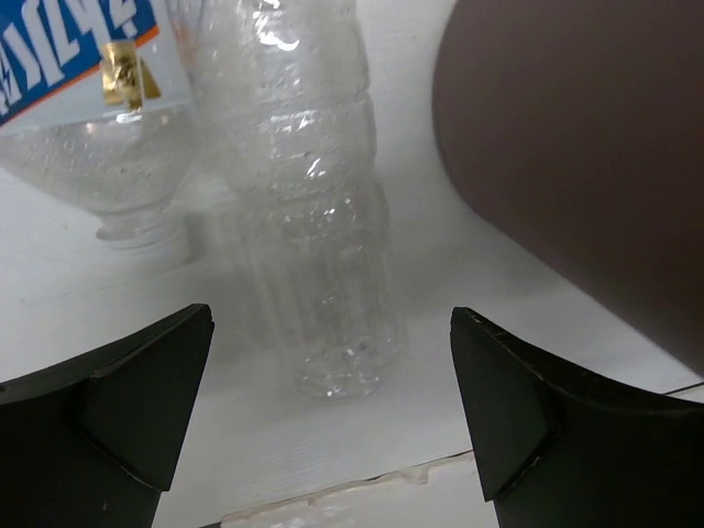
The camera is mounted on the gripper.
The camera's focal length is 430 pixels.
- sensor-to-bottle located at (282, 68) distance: 138 mm
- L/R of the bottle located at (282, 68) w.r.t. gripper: left
